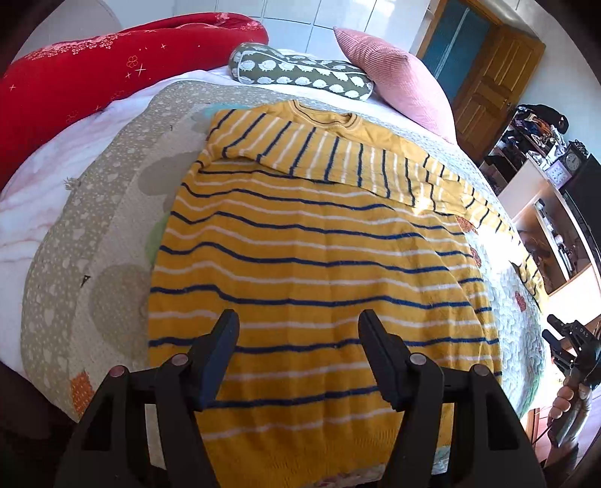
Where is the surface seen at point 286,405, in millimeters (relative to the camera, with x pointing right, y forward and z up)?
(-8, 130, -102)

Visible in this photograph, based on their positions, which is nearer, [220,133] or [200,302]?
[200,302]

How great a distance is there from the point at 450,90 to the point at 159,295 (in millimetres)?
3562

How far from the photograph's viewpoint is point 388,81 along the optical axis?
0.438 meters

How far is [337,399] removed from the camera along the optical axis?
0.134 m

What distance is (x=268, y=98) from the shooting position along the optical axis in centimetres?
40.0

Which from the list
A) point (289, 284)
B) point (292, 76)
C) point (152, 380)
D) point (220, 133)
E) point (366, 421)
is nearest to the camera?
point (152, 380)

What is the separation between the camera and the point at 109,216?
19.0 centimetres

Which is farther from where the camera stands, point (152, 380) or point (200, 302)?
point (200, 302)

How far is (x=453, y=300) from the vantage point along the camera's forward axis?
0.201 m

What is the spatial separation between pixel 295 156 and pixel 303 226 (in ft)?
0.375

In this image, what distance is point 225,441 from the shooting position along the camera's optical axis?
0.346 ft

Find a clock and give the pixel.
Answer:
(573, 160)

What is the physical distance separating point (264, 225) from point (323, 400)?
16.2cm

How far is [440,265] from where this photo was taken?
8.65 inches

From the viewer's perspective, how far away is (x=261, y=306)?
0.173m

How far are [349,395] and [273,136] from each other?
315 millimetres

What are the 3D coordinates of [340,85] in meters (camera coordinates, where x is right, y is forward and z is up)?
(0.116, 0.510, 0.463)
